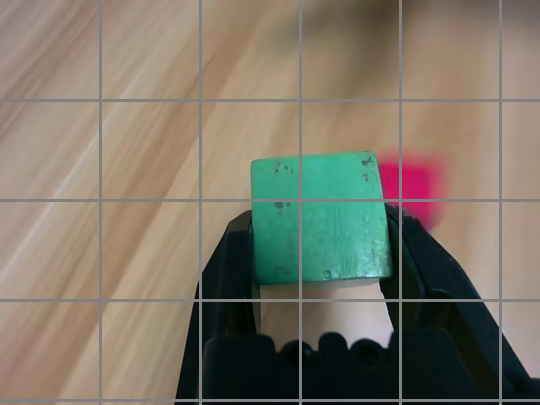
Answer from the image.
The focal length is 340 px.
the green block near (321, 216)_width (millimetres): 40
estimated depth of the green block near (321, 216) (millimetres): 100
